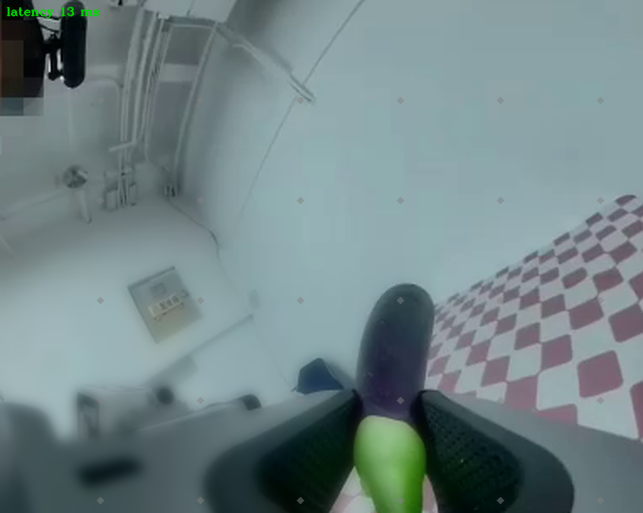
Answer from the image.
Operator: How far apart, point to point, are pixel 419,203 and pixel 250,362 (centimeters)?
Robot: about 197 cm
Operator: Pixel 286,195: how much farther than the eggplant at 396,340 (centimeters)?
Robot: about 153 cm
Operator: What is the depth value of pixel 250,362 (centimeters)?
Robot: about 221 cm
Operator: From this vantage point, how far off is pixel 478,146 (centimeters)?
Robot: about 81 cm
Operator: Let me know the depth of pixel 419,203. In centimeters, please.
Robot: about 106 cm
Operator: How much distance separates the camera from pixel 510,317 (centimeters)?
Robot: about 54 cm
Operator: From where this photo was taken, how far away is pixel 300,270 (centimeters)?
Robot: about 180 cm
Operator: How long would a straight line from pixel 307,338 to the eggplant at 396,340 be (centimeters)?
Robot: about 209 cm
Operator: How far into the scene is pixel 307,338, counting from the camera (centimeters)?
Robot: about 209 cm
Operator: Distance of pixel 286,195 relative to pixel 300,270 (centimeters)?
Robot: about 51 cm
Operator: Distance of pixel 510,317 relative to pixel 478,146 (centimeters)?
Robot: about 66 cm
